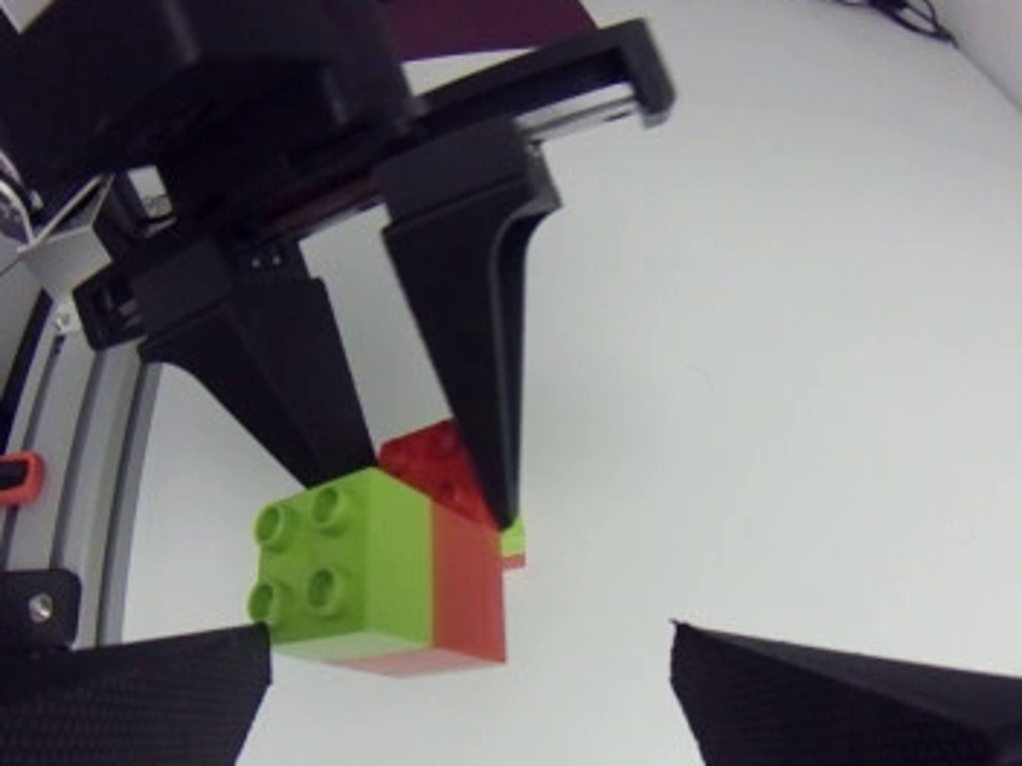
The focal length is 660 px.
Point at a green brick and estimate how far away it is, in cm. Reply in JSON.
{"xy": [341, 602], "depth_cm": 11.0}
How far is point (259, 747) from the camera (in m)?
0.27
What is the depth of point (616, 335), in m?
0.36
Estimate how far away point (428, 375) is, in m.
0.35
